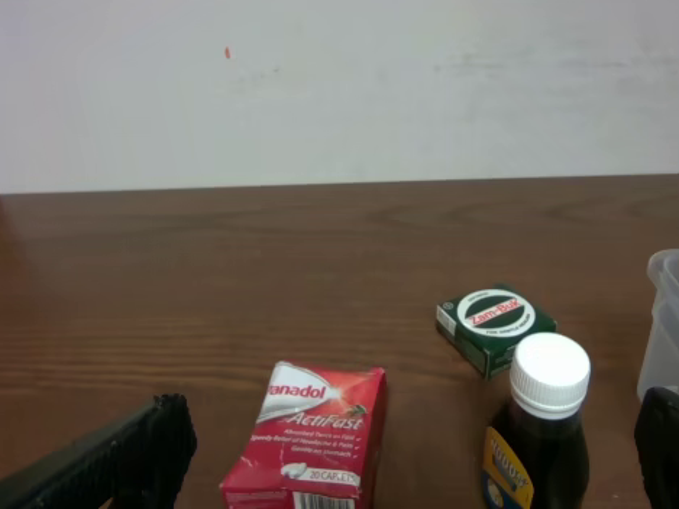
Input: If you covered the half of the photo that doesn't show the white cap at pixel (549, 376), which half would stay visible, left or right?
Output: Right.
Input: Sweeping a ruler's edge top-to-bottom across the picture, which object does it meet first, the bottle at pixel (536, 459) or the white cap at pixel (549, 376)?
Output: The white cap.
